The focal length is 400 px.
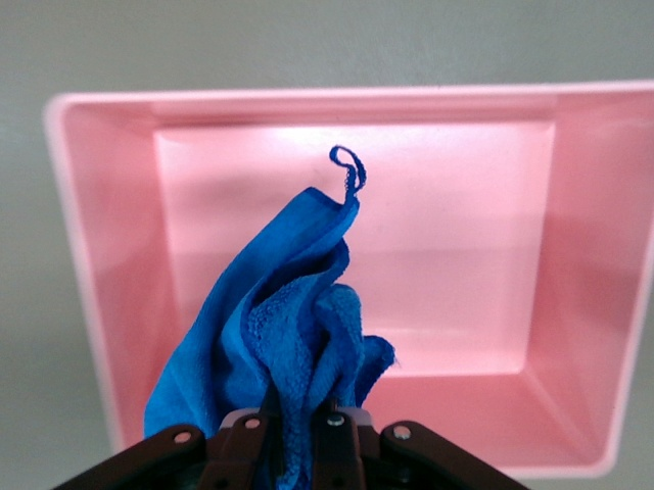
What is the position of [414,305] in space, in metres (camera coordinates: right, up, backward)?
(0.071, -0.050, -0.332)

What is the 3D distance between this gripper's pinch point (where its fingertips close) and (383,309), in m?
0.18

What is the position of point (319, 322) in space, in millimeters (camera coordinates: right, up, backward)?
(-4, -26, -139)

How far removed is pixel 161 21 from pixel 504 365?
0.39 meters

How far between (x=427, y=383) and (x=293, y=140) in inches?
9.12

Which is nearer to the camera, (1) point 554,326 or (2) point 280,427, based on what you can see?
(2) point 280,427

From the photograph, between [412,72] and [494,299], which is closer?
[412,72]

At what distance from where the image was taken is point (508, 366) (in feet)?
1.14

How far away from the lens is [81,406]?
363 mm

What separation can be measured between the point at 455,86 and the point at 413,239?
0.385 ft

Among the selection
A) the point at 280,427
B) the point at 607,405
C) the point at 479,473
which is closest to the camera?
the point at 479,473

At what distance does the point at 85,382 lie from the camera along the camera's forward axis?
14.00 inches

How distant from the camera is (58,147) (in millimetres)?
202

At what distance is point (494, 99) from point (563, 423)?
23.7cm

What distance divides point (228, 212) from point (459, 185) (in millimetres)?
181

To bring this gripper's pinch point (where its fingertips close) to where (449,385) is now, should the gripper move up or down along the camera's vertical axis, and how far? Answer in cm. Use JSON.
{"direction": "down", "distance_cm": 5.9}

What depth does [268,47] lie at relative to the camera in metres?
0.28

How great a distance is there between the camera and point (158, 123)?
0.28m

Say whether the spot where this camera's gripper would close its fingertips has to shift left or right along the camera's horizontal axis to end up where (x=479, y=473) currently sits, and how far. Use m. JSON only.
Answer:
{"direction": "right", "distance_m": 0.046}

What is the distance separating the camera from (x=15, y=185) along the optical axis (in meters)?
0.31

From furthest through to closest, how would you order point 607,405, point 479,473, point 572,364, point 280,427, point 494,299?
point 494,299
point 572,364
point 607,405
point 280,427
point 479,473

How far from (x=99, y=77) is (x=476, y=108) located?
0.876 feet

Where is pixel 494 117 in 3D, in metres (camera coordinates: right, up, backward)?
(0.119, 0.093, -0.285)

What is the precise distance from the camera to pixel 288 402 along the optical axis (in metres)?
0.12

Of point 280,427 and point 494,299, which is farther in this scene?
point 494,299

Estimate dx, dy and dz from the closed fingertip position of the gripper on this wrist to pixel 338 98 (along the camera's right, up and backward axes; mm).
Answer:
(15, 134, -33)

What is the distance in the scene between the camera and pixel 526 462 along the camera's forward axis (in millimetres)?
264
